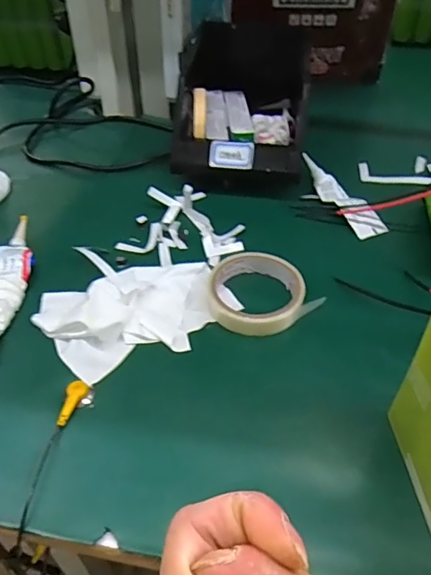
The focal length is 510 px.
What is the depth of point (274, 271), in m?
0.481
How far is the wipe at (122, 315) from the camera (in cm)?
47.7
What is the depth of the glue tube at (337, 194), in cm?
60.9
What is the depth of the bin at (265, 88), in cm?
68.7
